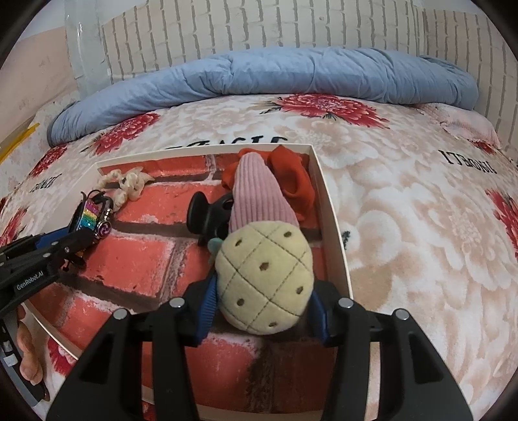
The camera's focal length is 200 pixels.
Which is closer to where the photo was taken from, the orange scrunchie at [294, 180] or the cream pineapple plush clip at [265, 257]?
the cream pineapple plush clip
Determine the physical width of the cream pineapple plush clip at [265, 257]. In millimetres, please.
45 millimeters
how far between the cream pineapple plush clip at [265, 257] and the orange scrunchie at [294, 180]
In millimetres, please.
81 millimeters
